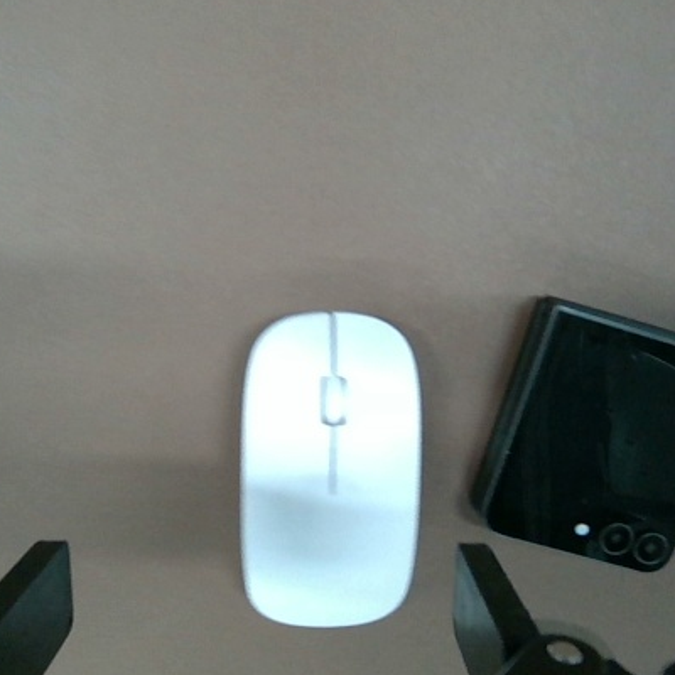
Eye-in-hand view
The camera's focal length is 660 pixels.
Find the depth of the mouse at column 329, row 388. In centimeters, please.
20.7
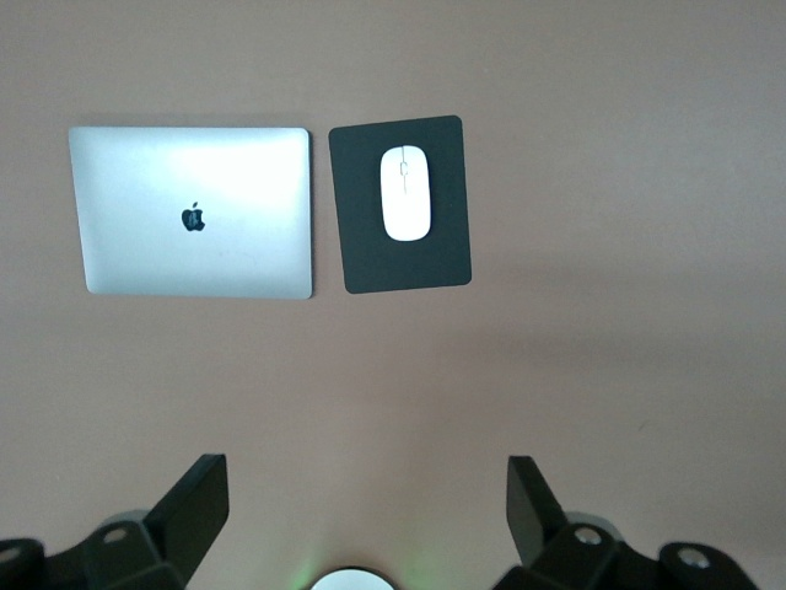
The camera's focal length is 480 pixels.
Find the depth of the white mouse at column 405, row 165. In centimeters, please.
57.9
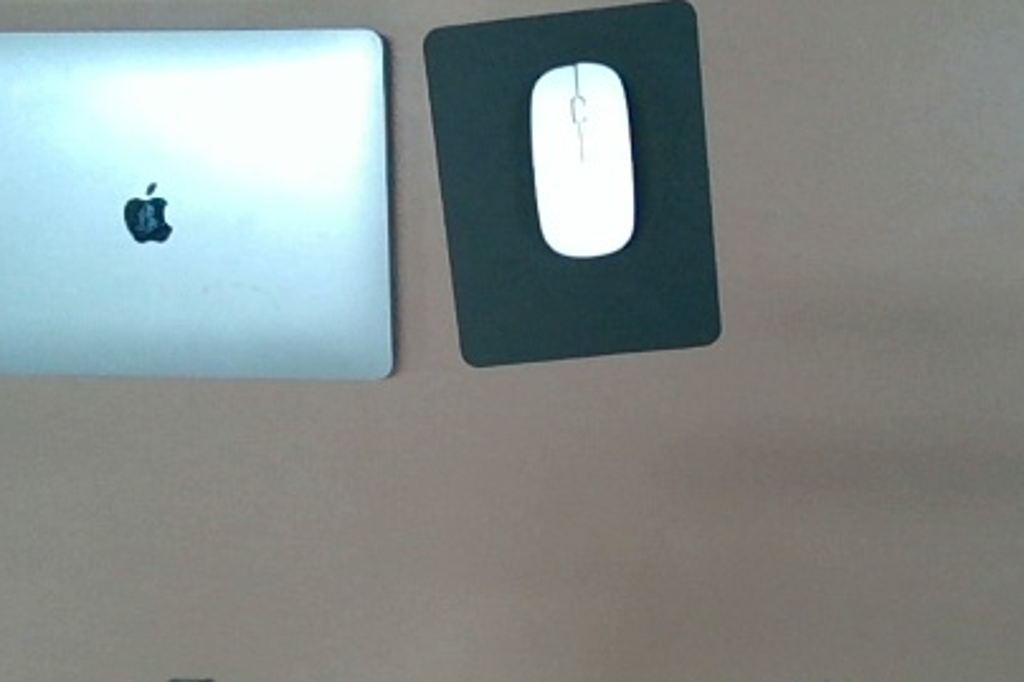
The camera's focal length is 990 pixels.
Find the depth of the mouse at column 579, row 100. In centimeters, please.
58.3
